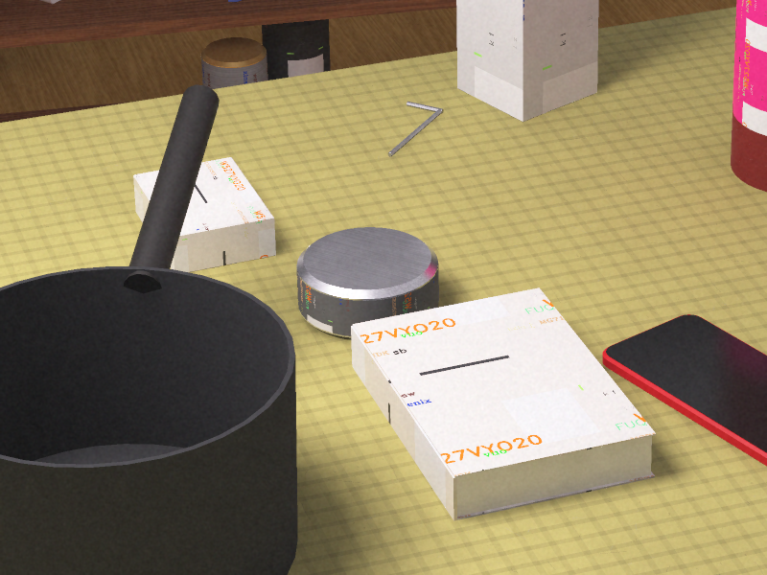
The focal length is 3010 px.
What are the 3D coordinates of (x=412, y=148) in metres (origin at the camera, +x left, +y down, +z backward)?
(-0.019, -0.093, -2.002)

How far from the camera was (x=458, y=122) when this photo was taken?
6.672 ft

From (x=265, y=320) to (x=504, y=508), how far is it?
0.547ft

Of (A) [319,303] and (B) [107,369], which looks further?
(A) [319,303]

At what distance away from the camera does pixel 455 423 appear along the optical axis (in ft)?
5.42

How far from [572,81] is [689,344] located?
13.42 inches

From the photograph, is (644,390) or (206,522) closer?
(206,522)

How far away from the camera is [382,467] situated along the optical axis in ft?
5.47

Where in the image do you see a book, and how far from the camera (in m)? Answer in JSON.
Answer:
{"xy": [500, 403], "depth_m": 1.667}

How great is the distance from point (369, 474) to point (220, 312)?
0.12 metres

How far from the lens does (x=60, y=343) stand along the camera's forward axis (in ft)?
5.41

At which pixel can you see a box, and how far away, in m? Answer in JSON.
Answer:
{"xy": [217, 218], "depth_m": 1.863}

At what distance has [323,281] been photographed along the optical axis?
70.00 inches

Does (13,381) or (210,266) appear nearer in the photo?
(13,381)

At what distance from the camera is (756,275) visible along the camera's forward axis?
1.84 metres

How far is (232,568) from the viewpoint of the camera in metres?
1.53

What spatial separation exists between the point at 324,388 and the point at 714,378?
225 millimetres

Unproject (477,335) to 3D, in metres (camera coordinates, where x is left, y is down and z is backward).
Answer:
(-0.054, 0.028, -1.732)

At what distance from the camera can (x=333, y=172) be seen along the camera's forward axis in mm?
1974
